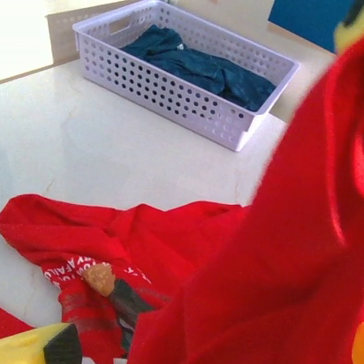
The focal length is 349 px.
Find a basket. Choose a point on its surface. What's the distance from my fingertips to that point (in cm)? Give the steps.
Where the fingertips would meet: pixel (216, 341), depth: about 9.4 cm
Basket: pixel (184, 98), depth: about 53.9 cm
Forward = object depth - fingertip depth = 53.9 - 9.4 = 44.5 cm
Right of the fingertips: about -4.2 cm
Down from the fingertips: about -21.0 cm
Straight-line distance = sqrt(forward^2 + right^2 + down^2) = sqrt(44.5^2 + (-4.2)^2 + (-21.0)^2) = 49.4 cm
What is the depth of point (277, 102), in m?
0.73
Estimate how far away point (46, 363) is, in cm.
7.8
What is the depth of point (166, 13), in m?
0.71
